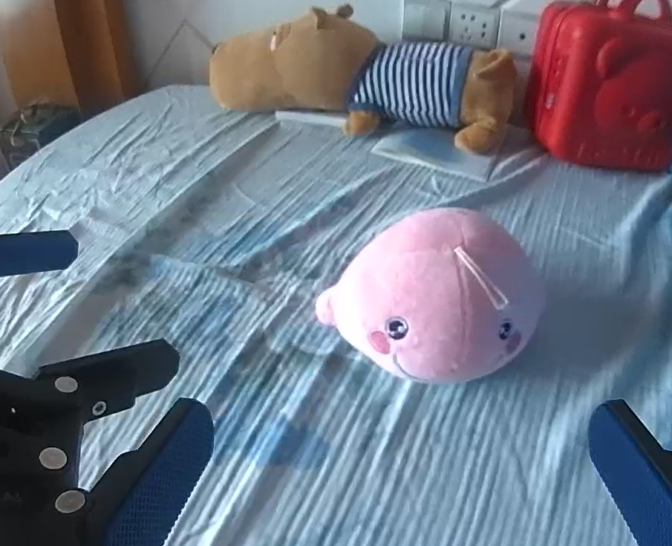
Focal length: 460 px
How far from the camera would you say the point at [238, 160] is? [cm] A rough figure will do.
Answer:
~64 cm.
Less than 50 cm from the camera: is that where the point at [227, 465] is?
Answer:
Yes.
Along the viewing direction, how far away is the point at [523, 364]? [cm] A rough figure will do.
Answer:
~38 cm.
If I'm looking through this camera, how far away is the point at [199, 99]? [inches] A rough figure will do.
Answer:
~32 in.
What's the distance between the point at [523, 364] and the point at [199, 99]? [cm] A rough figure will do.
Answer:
~75 cm.
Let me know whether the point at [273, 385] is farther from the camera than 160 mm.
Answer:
Yes.
